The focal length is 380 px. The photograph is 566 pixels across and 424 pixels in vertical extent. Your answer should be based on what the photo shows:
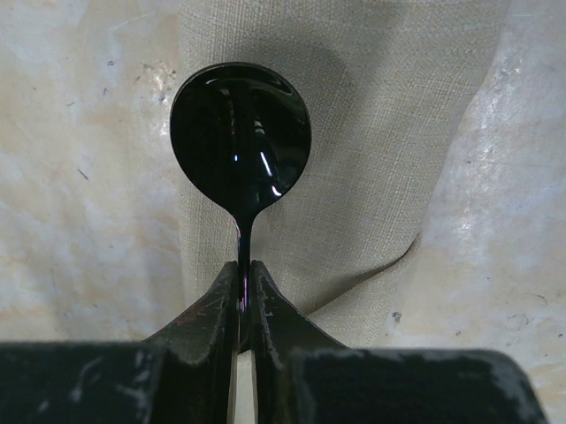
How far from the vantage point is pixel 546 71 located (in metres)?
0.12

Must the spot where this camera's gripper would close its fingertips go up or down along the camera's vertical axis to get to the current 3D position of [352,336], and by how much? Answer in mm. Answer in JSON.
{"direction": "down", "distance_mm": 33}

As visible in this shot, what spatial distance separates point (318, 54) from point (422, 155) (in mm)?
50

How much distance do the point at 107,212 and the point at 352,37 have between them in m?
0.13

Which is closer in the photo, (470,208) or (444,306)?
(470,208)

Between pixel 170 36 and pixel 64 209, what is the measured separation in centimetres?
10.7

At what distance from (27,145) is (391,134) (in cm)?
16.4

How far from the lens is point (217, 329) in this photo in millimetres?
80

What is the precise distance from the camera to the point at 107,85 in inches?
5.91

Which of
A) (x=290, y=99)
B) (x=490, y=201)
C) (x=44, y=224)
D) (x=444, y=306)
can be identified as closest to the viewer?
(x=290, y=99)

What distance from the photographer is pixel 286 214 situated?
154 mm

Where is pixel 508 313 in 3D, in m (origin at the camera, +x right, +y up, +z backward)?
(0.089, -0.040, -0.157)

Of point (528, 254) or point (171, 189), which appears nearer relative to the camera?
point (528, 254)

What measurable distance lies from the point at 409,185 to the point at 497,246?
1.60 inches

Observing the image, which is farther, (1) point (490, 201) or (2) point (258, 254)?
(2) point (258, 254)

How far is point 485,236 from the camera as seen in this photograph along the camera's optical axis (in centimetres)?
14.5

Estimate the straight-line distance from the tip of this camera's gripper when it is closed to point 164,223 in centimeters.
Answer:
5.2

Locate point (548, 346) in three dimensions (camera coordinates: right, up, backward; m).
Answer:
(0.106, -0.054, -0.160)

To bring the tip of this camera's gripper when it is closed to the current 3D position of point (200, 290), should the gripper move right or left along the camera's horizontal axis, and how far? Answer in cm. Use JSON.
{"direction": "left", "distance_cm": 2.6}

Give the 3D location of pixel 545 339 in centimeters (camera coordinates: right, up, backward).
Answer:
(10.4, -5.1, -15.8)

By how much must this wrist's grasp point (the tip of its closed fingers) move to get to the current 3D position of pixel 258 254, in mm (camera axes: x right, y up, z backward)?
(4, 3, -15)

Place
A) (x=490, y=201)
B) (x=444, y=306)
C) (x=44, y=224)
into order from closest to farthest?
(x=490, y=201) → (x=444, y=306) → (x=44, y=224)

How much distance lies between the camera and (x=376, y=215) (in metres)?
0.15

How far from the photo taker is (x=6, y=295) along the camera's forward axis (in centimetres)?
23.2

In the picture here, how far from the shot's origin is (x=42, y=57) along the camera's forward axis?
151 millimetres

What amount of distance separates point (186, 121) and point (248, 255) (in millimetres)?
51

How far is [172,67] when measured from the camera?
14.1cm
